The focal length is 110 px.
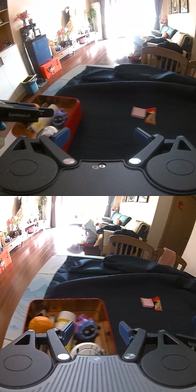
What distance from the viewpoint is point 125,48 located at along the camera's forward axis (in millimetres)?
3180

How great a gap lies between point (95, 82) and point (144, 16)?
4567mm

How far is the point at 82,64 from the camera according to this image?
8.475ft

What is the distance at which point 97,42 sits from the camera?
409.7 centimetres

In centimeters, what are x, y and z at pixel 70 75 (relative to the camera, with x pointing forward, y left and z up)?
(58.5, 14.8, 11.9)

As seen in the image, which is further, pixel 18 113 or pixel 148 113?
pixel 148 113

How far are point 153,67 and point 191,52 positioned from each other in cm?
173.6

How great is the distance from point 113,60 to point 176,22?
7.252 feet

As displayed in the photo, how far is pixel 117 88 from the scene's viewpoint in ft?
1.306

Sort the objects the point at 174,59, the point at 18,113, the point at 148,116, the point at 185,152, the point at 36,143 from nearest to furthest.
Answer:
the point at 185,152 < the point at 36,143 < the point at 18,113 < the point at 148,116 < the point at 174,59

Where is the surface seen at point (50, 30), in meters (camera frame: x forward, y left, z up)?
(2.350, 1.237, 1.757)

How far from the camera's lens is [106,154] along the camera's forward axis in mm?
256

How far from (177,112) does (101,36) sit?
4.751m

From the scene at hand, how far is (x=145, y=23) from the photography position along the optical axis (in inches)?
136.75

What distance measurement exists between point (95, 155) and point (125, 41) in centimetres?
371.4

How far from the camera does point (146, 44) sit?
1896 mm

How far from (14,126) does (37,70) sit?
2107 millimetres

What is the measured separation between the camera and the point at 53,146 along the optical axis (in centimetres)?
7.0

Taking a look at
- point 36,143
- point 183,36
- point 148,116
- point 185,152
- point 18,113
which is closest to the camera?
point 185,152

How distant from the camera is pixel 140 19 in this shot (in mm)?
3424

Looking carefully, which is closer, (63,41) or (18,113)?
(18,113)

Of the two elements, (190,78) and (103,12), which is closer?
(190,78)

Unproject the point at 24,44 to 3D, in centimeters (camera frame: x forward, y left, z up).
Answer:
(165.9, 142.3, 104.3)
